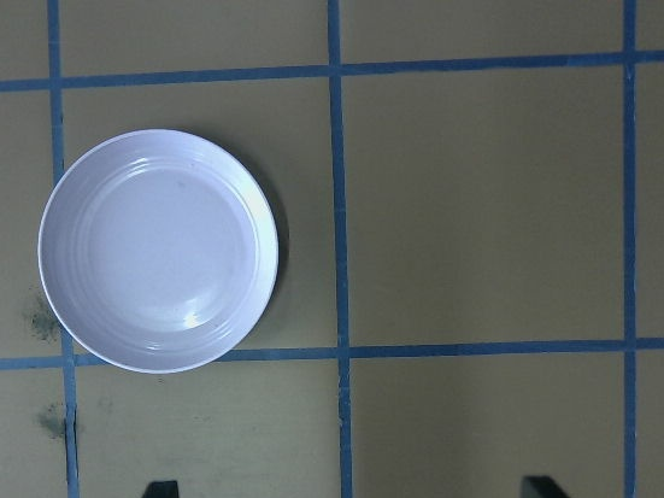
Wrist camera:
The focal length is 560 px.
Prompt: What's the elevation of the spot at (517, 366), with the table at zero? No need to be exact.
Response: It's 0.00 metres up.

